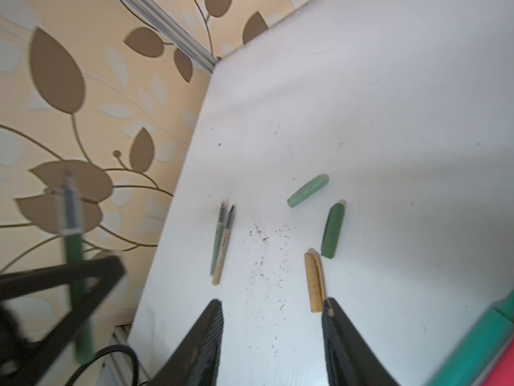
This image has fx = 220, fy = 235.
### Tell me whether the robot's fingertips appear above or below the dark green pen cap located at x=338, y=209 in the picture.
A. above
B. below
B

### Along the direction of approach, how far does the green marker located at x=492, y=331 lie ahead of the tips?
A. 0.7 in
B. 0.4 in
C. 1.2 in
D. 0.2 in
C

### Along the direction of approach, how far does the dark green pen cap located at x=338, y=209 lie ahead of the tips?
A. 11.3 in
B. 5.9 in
B

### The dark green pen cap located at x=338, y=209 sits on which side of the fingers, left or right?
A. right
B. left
A

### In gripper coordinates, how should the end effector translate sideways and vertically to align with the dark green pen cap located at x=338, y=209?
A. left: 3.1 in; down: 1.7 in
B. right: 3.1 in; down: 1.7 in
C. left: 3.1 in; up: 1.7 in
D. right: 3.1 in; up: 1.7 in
B

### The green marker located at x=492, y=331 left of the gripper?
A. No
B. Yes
A

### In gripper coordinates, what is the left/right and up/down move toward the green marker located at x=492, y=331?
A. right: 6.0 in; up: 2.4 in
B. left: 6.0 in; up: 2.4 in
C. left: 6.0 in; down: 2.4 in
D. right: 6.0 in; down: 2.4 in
D

